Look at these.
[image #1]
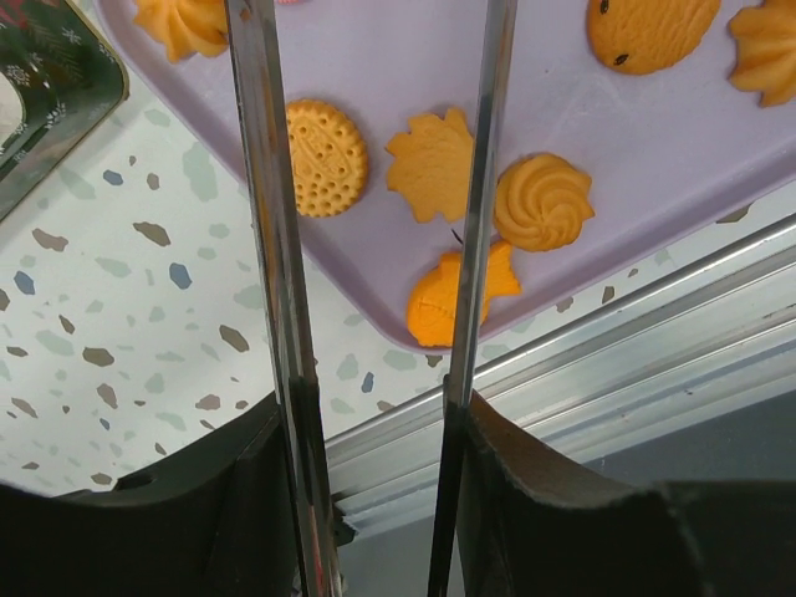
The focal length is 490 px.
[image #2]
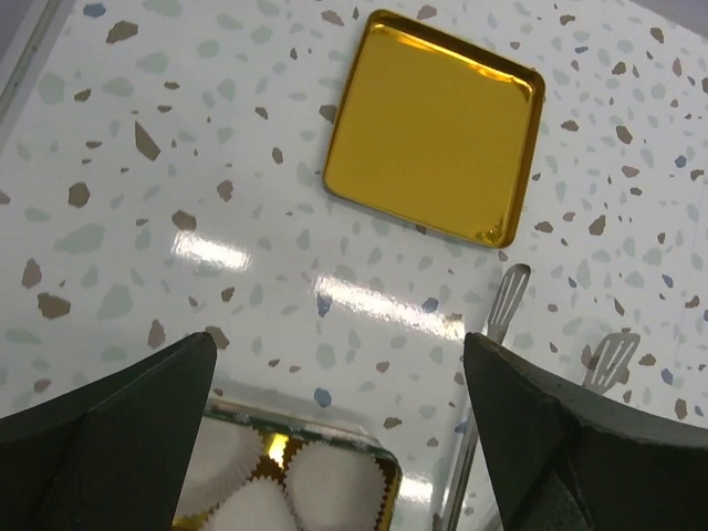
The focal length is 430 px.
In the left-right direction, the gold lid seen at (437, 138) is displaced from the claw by eight centimetres to the right.
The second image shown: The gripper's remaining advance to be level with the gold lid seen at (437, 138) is twenty-six centimetres.
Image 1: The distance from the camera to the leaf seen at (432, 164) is nineteen centimetres.
